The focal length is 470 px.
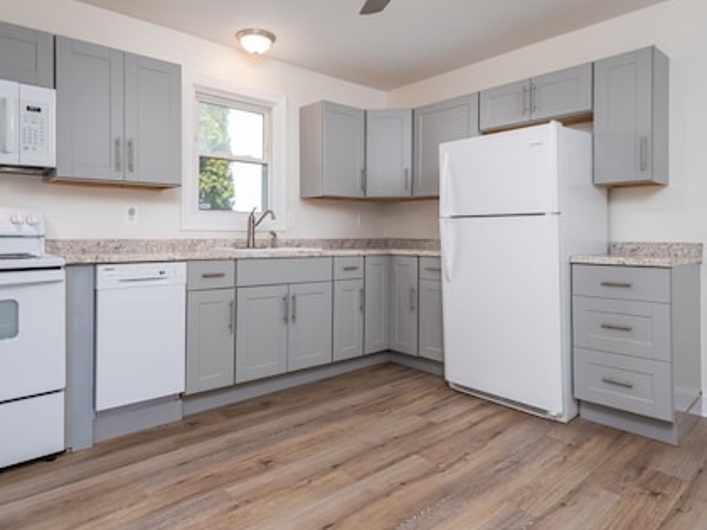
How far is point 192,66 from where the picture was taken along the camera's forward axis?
10.6ft

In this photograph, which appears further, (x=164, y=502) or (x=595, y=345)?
(x=595, y=345)

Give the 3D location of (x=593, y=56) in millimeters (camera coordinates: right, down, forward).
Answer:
(1610, -1416, 3178)

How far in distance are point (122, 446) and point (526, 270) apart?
2353mm

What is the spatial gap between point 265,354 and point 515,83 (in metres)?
2.49

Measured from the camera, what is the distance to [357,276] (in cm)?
358

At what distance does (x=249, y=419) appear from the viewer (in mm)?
2722

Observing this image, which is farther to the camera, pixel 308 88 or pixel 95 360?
pixel 308 88

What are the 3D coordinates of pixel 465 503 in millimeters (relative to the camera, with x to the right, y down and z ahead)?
(426, 917, 1926)

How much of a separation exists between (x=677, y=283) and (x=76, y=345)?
302cm

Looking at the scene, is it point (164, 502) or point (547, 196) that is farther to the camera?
point (547, 196)

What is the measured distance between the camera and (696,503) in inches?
77.1

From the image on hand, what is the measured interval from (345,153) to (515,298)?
6.00 ft

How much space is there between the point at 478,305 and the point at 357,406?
0.98 meters

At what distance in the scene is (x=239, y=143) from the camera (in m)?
3.64

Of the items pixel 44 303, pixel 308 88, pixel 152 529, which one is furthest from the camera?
pixel 308 88

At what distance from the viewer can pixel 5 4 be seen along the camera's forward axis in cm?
245

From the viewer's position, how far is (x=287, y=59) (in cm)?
372

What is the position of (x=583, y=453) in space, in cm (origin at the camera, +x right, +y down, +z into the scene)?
(109, 89, 239)

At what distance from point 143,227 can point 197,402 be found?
1184mm

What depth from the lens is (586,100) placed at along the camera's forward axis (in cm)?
294

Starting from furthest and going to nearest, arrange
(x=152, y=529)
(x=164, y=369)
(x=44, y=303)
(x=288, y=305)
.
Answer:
(x=288, y=305)
(x=164, y=369)
(x=44, y=303)
(x=152, y=529)

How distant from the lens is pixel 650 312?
251cm
